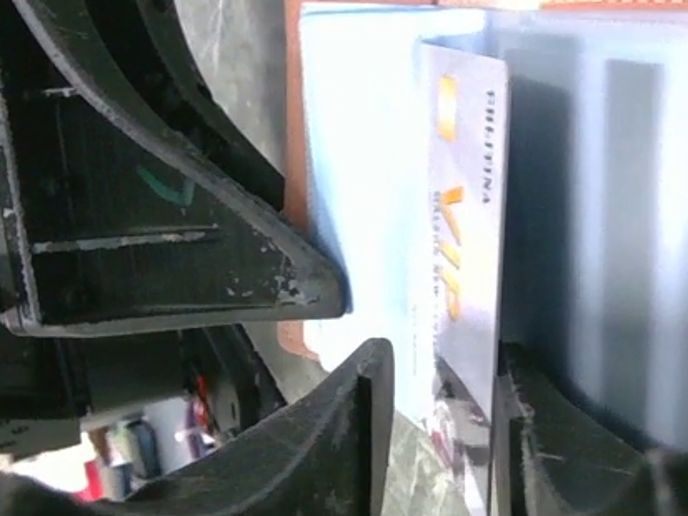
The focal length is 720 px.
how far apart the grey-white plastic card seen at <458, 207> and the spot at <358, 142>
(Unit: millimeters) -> around 59 mm
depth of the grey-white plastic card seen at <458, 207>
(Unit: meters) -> around 0.119 m
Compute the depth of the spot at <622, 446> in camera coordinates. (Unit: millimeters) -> around 86 mm
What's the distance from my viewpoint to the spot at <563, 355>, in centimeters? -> around 11.4 cm
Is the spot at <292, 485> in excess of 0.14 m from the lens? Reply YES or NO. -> NO
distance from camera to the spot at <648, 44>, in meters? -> around 0.084 m
